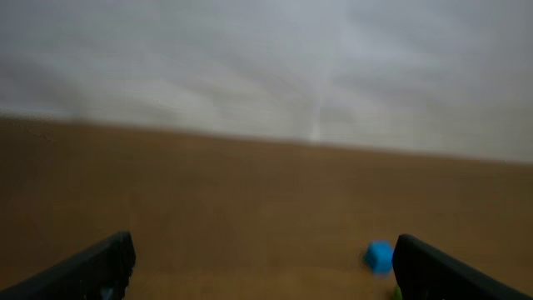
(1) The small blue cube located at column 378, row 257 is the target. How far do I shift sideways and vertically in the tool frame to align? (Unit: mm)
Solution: 136mm right; 195mm down
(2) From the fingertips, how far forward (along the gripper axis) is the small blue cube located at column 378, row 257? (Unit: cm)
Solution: approx. 17.9cm
